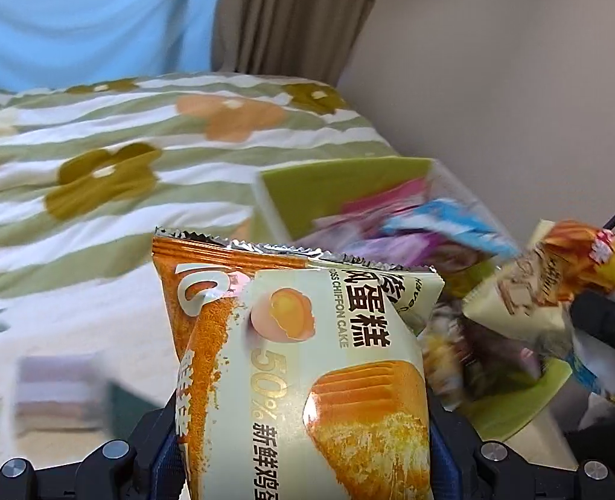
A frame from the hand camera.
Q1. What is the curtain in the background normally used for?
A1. It is normally used to cover a window and block out light.

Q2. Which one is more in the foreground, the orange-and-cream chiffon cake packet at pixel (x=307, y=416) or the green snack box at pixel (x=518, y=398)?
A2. orange-and-cream chiffon cake packet

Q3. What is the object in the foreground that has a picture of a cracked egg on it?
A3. It is a packet of chiffon cake.

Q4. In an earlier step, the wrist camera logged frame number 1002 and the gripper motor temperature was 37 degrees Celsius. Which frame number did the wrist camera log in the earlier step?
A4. The wrist camera logged frame number 1002.

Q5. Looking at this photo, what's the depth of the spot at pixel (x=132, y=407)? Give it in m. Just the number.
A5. 0.280

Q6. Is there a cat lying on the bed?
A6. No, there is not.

